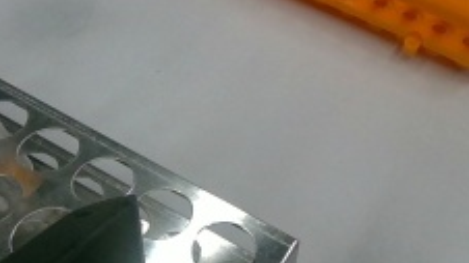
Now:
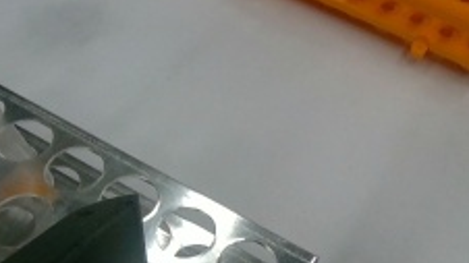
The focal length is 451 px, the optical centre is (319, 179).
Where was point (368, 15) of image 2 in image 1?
[360, 11]
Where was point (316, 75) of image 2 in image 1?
[307, 70]
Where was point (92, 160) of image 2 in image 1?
[67, 142]
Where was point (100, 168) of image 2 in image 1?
[75, 150]
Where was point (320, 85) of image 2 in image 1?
[311, 80]
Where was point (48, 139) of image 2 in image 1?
[23, 121]
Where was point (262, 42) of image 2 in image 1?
[253, 37]
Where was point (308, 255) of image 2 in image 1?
[288, 239]
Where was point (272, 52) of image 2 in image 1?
[264, 48]
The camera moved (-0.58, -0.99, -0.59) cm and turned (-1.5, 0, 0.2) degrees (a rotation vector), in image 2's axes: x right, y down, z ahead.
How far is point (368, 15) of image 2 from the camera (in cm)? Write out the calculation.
Same point in image 1: (360, 11)
Lens distortion: small
Without the rotation = (360, 11) rotated by (1.5, 0, -0.2) degrees = (360, -3)
Parallax in y = -3 - 15 = -18 px
Pixels from centre = -3 - 179 = -182 px
Depth = (focal length * move down - pixels from centre * move ahead) / parallax = (451 * (-0.99) - (-182) * (-0.59)) / (-18) = (-446.49 - 107.38) / (-18) = -553.87 / (-18) = 30.8 cm
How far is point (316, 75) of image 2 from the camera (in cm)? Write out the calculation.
Same point in image 1: (307, 70)
Lens distortion: small
Without the rotation = (307, 70) rotated by (1.5, 0, -0.2) degrees = (307, 57)
Parallax in y = 57 - 75 = -18 px
Pixels from centre = 57 - 179 = -122 px
Depth = (focal length * move down - pixels from centre * move ahead) / parallax = (451 * (-0.99) - (-122) * (-0.59)) / (-18) = (-446.49 - 71.98) / (-18) = -518.47 / (-18) = 28.8 cm
